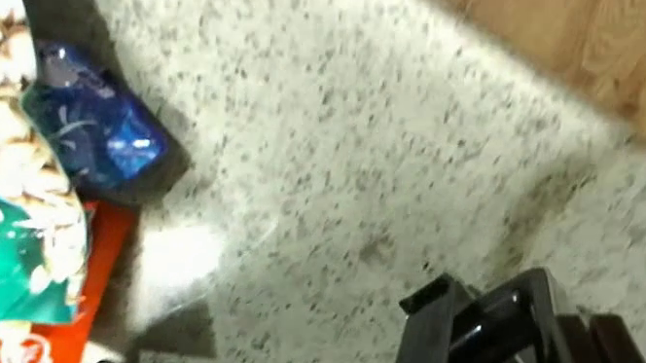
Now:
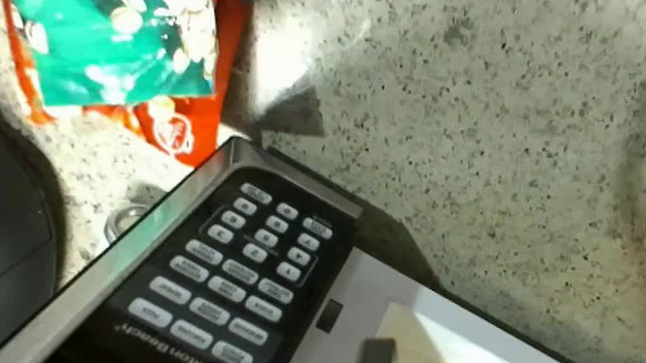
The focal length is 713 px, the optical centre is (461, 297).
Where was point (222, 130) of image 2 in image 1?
[89, 353]
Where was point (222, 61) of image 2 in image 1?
[93, 278]
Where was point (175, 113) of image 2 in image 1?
[30, 334]
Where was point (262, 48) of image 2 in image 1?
[147, 259]
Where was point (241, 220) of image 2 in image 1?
out of view
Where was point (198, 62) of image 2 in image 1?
[61, 283]
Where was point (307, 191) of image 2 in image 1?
out of view
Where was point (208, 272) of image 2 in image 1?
out of view
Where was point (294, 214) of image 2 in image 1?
out of view
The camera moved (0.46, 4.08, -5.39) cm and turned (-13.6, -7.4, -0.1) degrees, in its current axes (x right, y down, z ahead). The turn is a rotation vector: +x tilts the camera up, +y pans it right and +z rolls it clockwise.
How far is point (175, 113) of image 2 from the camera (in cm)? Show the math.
Same point in image 1: (30, 334)
Lens distortion: small
Without the rotation = (30, 334) rotated by (13.6, 7.4, 0.1) degrees = (142, 165)
Shift in y = 165 - 113 = 52 px
Pixels from centre = 165 - 297 = -132 px
Depth = (focal length * move down - pixels from centre * move ahead) / shift = (713 * 4.08 - (-132) * (-5.39)) / 52 = (2909.04 - 711.48) / 52 = 2197.56 / 52 = 42.3 cm
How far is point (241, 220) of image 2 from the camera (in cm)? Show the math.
Same point in image 1: out of view, so can't triangulate
Estimated depth: about 37.0 cm
